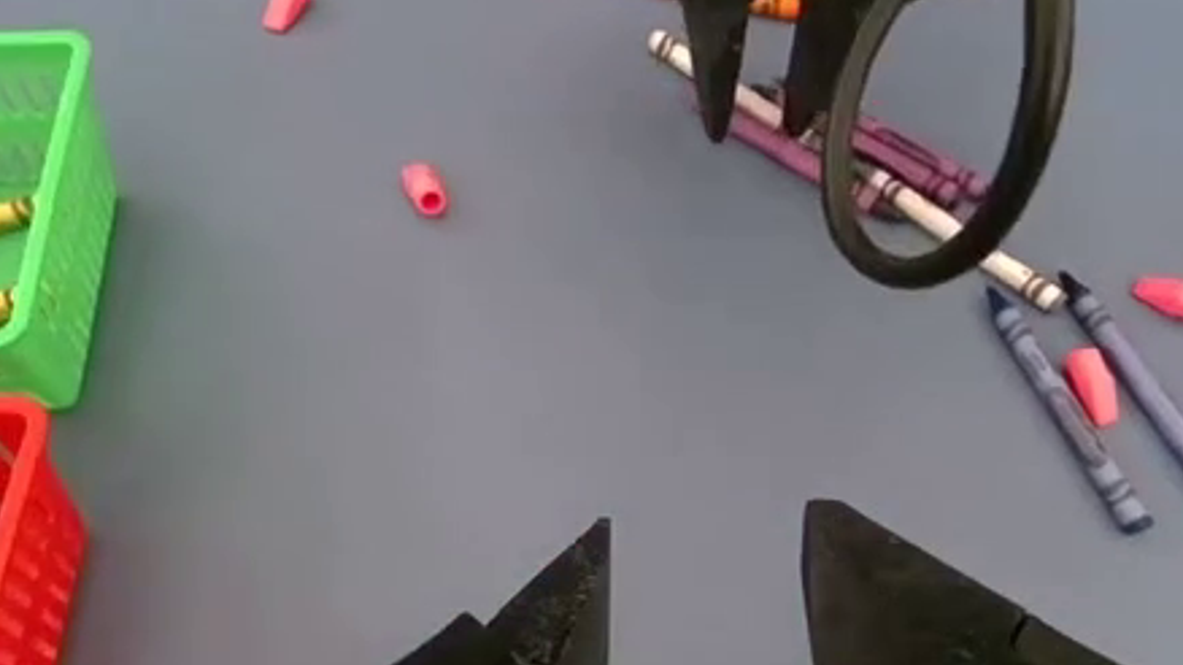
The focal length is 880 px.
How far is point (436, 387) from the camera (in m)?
0.277
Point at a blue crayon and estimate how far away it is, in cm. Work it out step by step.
Location: (1127, 512)
Opposite edges: (987, 289), (1140, 531)
Size in the image = √((1140 − 987)² + (531 − 289)²) = 286 px
True size ≈ 9.2 cm
Distance = focal length × true size / size in the image = 880 × 9.2 / 286 = 28.3 cm
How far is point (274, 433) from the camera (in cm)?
26.7
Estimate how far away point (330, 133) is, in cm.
32.5
